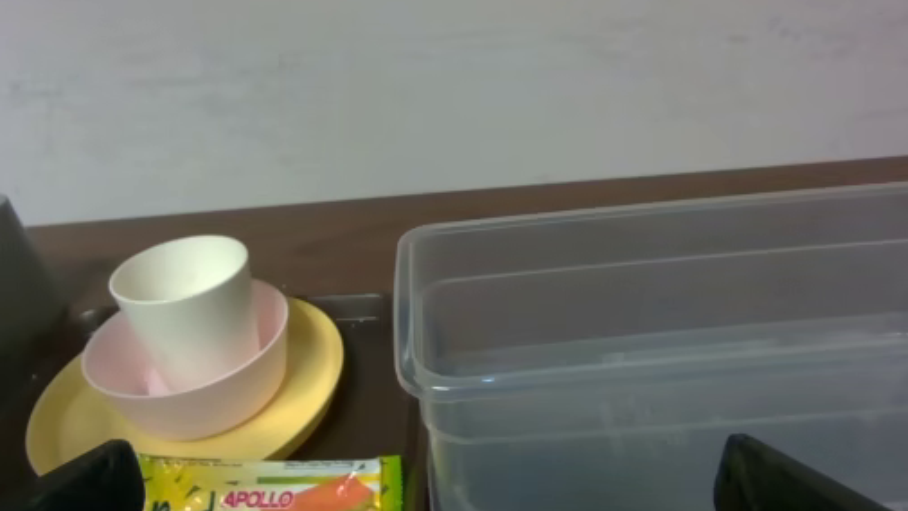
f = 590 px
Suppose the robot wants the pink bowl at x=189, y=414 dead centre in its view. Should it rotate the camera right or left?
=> left
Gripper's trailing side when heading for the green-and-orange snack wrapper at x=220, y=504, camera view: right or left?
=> right
